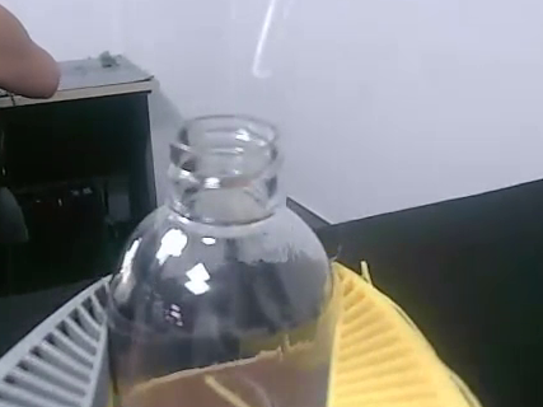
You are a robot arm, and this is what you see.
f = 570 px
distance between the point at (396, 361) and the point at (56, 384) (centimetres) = 6
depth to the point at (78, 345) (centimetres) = 10
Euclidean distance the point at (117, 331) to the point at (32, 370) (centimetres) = 2
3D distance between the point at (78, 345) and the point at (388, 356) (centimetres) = 5
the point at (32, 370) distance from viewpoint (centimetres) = 9
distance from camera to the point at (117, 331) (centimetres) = 11
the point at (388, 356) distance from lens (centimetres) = 10
